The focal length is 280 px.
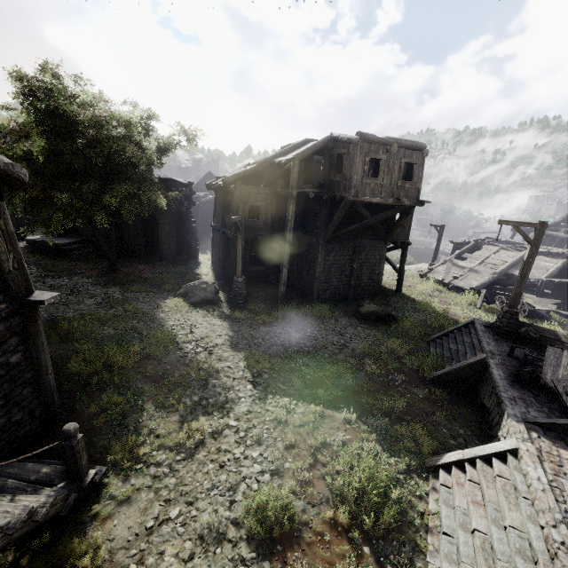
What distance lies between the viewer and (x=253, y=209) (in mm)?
22312

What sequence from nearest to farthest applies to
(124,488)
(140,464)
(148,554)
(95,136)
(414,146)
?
(148,554), (124,488), (140,464), (95,136), (414,146)

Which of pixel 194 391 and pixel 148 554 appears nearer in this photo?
pixel 148 554

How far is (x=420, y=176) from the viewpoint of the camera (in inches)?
629

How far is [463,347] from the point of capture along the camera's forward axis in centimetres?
1209

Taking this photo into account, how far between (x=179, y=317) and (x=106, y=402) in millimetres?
5644

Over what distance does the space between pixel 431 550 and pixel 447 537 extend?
42 cm

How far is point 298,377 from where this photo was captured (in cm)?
1077

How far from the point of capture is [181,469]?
6.95 meters

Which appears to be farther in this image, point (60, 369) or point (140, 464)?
point (60, 369)

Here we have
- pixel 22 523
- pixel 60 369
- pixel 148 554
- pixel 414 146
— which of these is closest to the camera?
pixel 22 523

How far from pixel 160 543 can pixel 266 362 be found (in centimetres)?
633

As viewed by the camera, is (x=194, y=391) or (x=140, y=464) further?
(x=194, y=391)

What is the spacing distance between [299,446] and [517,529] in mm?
4668

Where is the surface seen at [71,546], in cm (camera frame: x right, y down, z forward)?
(-389, 479, 519)

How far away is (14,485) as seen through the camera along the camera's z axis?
5535 mm

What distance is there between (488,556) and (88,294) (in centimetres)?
1777

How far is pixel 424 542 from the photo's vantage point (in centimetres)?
588

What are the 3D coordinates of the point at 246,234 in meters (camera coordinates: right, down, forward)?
(-2.37, -3.09, 17.83)

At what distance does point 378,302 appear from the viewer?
19.0 metres

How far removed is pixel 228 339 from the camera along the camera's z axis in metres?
12.6

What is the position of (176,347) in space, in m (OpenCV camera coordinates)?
(-4.28, 2.52, 11.27)

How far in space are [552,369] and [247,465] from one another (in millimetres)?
9632
